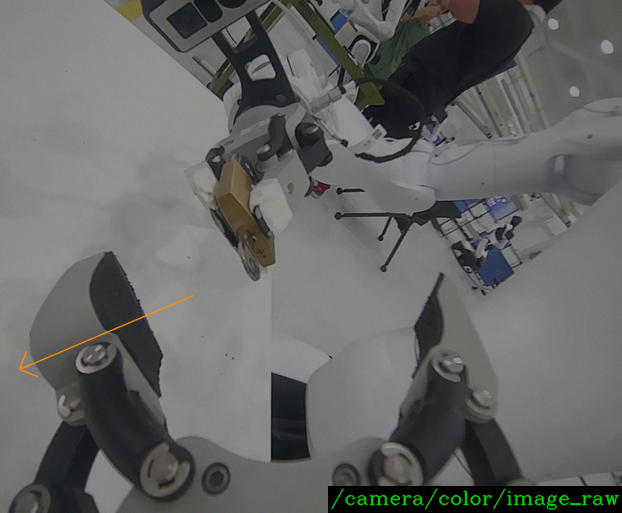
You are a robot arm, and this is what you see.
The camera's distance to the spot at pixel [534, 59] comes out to 16 feet.
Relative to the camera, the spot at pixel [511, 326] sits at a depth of 1 foot.
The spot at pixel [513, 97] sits 17 feet from the camera.
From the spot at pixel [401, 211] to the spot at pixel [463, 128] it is 18 feet.
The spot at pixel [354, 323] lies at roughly 7 feet from the camera.
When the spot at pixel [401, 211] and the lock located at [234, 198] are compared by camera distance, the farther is the spot at pixel [401, 211].
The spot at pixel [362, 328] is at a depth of 7 feet.
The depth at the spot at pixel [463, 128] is 17 feet.
